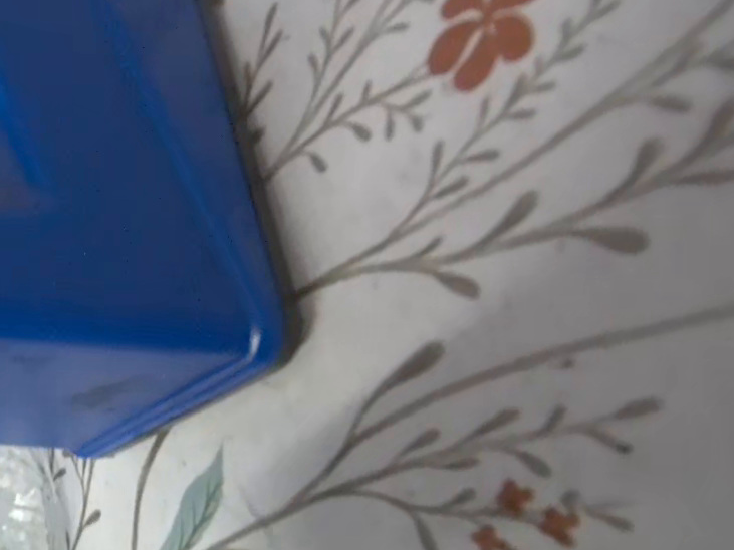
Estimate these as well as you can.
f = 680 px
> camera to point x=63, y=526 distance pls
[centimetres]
14.6
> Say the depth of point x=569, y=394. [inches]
3.6
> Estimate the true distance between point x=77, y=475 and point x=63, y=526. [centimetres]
1.4
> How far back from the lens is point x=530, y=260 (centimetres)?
9.7
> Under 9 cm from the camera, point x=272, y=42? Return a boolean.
False
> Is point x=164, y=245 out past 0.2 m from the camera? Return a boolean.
False
